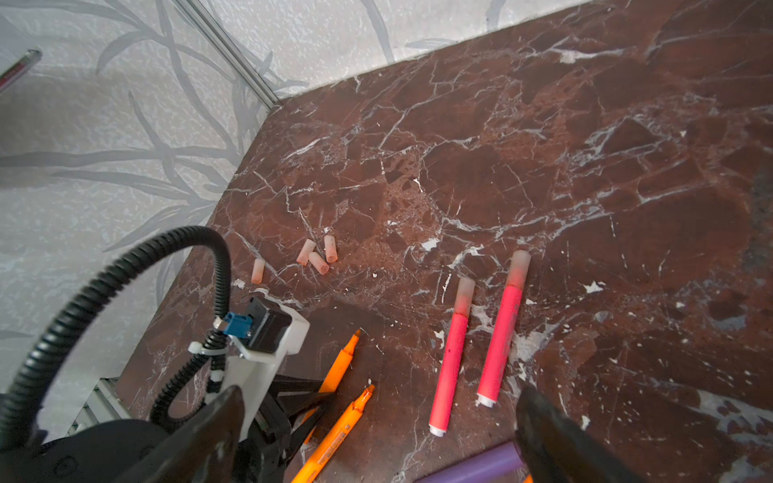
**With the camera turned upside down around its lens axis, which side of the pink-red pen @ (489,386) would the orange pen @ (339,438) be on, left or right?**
right

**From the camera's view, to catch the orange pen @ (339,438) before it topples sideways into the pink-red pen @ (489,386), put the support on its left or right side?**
right

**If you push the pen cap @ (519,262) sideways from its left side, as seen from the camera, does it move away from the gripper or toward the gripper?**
away from the gripper

